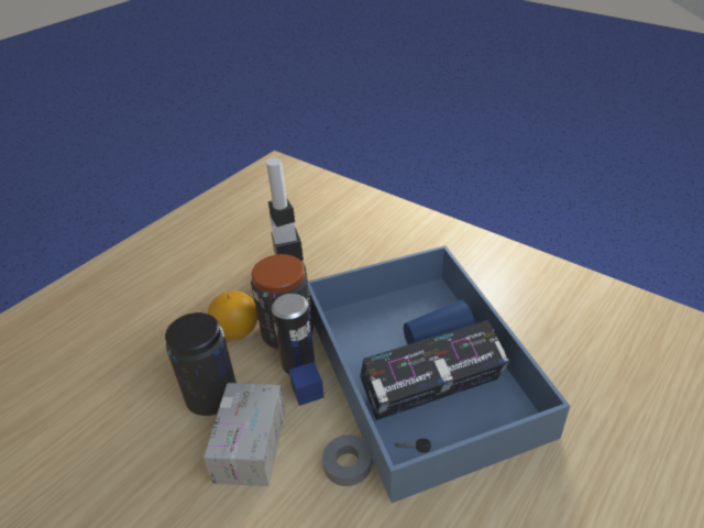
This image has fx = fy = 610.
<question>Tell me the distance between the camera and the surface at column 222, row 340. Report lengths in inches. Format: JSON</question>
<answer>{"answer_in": 33.9}</answer>
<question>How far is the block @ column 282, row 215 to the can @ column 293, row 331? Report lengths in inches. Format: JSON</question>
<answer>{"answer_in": 9.3}</answer>
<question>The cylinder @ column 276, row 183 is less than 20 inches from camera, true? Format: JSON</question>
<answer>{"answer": false}</answer>
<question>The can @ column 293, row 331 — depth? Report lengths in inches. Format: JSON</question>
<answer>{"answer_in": 35.4}</answer>
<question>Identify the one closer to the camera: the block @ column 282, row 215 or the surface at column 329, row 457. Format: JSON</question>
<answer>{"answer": "surface at column 329, row 457"}</answer>
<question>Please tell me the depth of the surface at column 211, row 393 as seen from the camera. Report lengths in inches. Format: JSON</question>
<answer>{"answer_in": 34.7}</answer>
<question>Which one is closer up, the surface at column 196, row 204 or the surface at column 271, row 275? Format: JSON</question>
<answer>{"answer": "surface at column 271, row 275"}</answer>
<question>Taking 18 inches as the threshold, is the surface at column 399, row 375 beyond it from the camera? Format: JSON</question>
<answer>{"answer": true}</answer>
